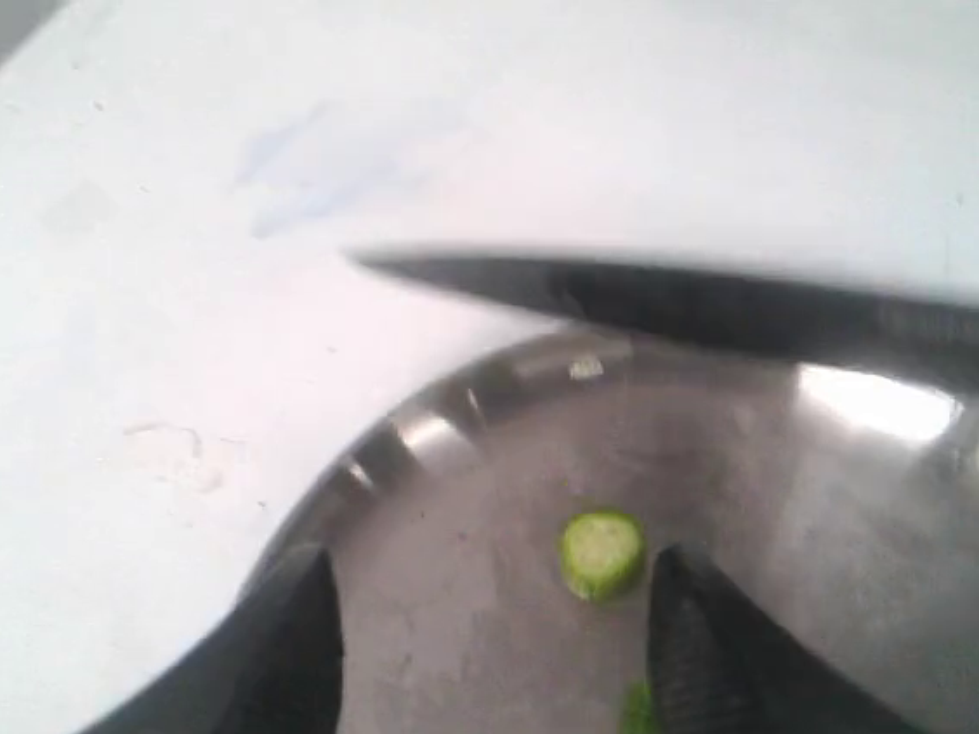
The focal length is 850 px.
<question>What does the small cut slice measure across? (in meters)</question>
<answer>0.024 meters</answer>
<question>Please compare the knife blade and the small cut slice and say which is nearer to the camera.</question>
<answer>the small cut slice</answer>
